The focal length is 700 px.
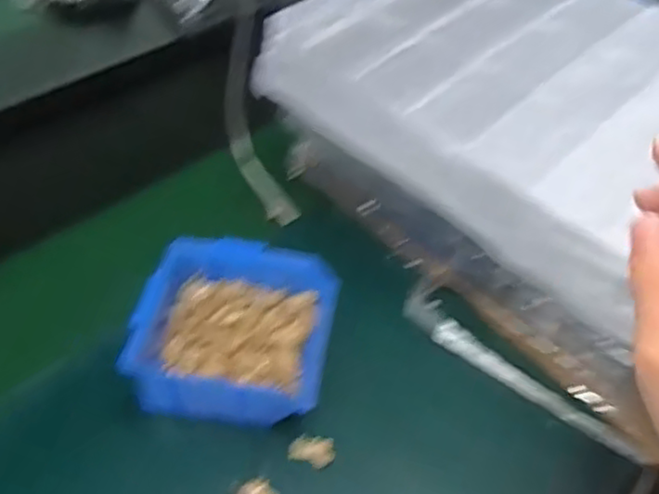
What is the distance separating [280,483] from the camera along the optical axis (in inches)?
19.34

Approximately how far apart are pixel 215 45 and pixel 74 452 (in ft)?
1.721

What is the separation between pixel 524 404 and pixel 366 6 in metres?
0.370

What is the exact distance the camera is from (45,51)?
0.996 meters

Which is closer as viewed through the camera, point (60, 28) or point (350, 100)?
point (350, 100)

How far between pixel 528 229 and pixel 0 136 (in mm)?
581

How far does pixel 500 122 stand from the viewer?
0.531m

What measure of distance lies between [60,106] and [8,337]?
31.8cm

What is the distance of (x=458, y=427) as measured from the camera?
0.528 metres

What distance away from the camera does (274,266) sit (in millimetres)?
570

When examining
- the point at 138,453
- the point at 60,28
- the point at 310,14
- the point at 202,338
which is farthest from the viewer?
the point at 60,28

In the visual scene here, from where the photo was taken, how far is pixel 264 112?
79.6cm

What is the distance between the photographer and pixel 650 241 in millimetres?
282

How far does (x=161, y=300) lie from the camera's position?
0.538 m

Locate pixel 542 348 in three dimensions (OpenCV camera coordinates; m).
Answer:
(0.172, 0.082, 0.564)

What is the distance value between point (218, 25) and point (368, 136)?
407 mm

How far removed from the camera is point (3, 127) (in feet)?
2.520

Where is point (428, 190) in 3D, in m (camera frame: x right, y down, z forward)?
(0.074, -0.042, 0.526)

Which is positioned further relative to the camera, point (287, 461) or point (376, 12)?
point (376, 12)

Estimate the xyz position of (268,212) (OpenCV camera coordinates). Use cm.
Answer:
(-6.0, -3.4, 68.6)

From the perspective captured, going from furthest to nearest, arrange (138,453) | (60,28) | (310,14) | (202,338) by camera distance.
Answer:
(60,28) > (310,14) > (202,338) > (138,453)

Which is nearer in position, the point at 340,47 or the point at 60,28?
the point at 340,47

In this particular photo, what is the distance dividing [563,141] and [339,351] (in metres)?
0.237
